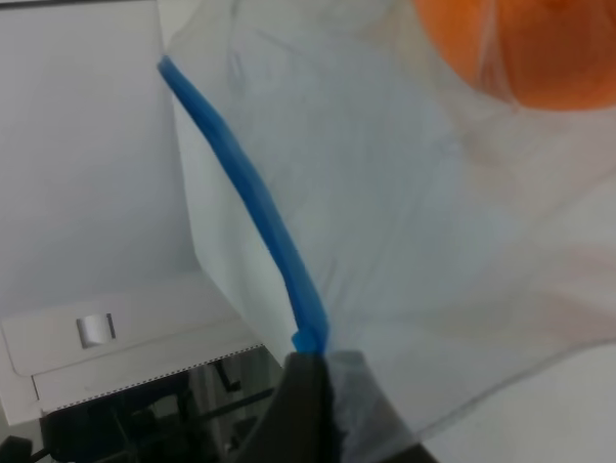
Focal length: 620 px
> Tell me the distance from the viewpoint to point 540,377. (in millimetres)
Approx. 271 mm
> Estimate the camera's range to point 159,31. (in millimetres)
Approx. 789 mm
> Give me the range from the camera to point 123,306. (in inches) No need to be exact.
Approx. 56 in
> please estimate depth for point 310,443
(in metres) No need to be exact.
Approx. 0.08 m
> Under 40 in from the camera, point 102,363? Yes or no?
No
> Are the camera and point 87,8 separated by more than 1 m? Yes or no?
No
